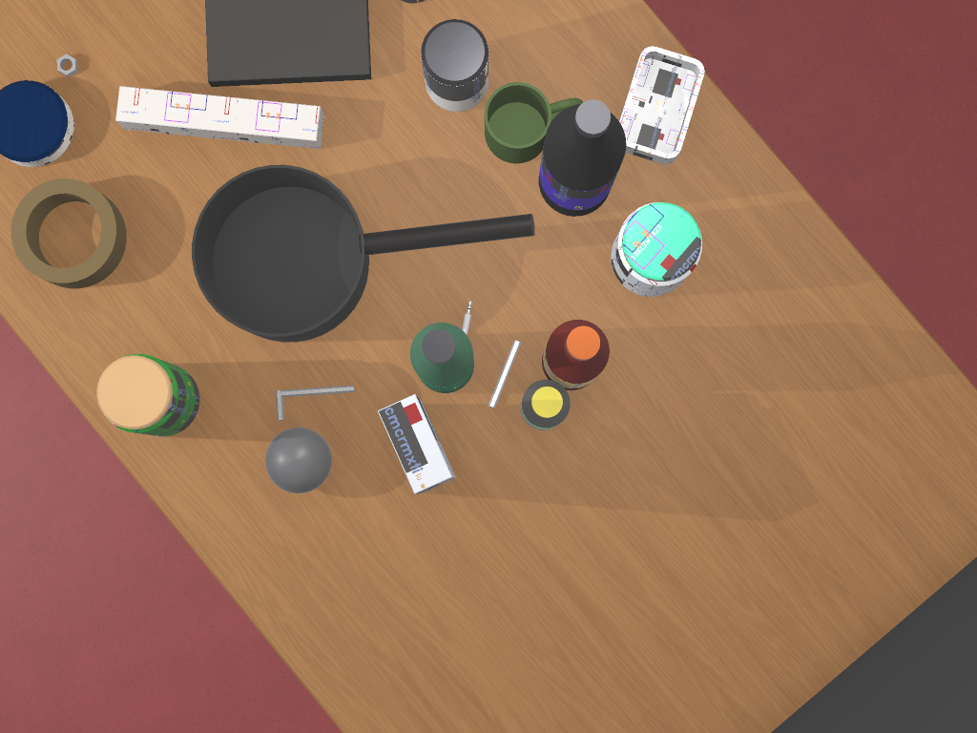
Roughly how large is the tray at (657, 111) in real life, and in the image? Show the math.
Physical size ~ 11.5 cm
Opposite edges: (643, 158), (675, 53)
Apparent size = sqrt((675 - 643)**2 + (158 - 53)**2) = 110 px
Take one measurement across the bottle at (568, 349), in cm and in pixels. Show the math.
Physical size ~ 5.7 cm
Opposite edges: (549, 339), (602, 369)
Apparent size = sqrt((602 - 549)**2 + (369 - 339)**2) = 61 px
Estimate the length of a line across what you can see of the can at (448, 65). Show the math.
Physical size ~ 6.3 cm
Opposite edges: (423, 65), (488, 65)
Apparent size = 488 - 423 = 65 px
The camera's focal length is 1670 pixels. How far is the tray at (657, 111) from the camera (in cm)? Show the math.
Distance from the camera = focal length * physical size / apparent size = 1670 * 11.5 / 110 = 174.6 cm
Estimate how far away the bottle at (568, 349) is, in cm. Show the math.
Distance from the camera = focal length * physical size / apparent size = 1670 * 5.7 / 61 = 156.0 cm
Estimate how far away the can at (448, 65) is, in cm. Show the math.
Distance from the camera = focal length * physical size / apparent size = 1670 * 6.3 / 65 = 161.9 cm
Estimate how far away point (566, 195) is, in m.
1.62
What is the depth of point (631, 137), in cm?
173.3
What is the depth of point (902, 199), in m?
2.54
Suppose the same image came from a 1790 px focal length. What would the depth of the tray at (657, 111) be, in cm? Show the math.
Distance from the camera = focal length * physical size / apparent size = 1790 * 11.5 / 110 = 187.1 cm
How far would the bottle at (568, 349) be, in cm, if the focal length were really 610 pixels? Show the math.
Distance from the camera = focal length * physical size / apparent size = 610 * 5.7 / 61 = 57.0 cm
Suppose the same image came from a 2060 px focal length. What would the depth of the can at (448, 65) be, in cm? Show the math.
Distance from the camera = focal length * physical size / apparent size = 2060 * 6.3 / 65 = 199.7 cm
